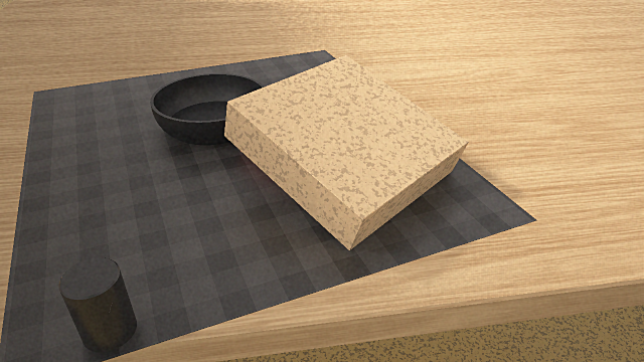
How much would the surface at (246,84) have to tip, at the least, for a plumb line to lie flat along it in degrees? 6°
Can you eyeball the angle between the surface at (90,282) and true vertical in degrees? 90°
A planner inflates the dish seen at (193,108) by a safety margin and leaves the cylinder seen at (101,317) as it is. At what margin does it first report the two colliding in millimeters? 202 mm
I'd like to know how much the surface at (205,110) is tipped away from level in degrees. 0°
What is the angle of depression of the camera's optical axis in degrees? 35°
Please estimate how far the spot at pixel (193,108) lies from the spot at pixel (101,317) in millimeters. 325 mm
